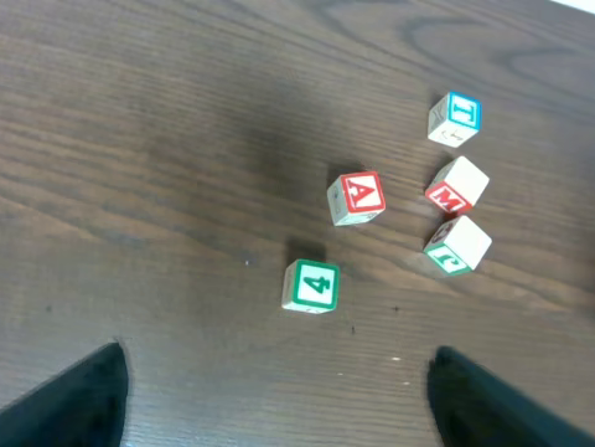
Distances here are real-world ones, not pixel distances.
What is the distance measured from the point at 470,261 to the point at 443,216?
5.3 centimetres

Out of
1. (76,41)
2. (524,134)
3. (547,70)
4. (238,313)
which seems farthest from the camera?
(547,70)

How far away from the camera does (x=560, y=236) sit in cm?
36.5

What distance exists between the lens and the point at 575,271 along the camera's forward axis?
35.8 cm

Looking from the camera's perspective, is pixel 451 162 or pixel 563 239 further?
pixel 563 239

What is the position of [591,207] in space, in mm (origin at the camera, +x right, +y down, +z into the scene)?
(274, -14, 385)

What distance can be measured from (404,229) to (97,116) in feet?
0.814

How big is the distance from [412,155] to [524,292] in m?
0.145

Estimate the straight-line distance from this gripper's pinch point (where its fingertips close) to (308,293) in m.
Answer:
0.162

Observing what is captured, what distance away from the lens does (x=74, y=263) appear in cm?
25.3

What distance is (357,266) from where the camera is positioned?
0.999ft

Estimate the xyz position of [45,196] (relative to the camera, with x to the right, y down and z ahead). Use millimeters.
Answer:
(-168, -18, 260)

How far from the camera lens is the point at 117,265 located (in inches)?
10.21

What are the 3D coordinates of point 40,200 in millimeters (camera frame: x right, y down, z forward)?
(-171, -15, 258)

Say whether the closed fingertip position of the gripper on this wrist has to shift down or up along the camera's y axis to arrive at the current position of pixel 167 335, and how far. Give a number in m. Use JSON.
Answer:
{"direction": "down", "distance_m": 0.038}

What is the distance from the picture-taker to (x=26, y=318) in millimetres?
236

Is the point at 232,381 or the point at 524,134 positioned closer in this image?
the point at 232,381

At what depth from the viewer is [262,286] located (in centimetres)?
28.1

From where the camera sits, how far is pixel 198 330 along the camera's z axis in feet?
0.857

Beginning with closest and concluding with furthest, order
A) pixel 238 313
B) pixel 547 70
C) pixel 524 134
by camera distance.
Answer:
pixel 238 313 → pixel 524 134 → pixel 547 70

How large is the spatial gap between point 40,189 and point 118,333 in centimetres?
11.0

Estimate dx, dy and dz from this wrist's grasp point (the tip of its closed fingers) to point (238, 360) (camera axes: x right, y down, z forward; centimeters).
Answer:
(-3.3, 5.6, 16.7)

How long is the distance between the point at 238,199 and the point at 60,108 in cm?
14.3

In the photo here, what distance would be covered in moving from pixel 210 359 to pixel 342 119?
0.215m

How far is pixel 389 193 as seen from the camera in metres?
0.331

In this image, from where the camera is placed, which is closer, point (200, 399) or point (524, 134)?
point (200, 399)

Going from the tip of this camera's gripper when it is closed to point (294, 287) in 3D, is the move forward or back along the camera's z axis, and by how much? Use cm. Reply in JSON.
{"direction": "forward", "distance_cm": 16.1}
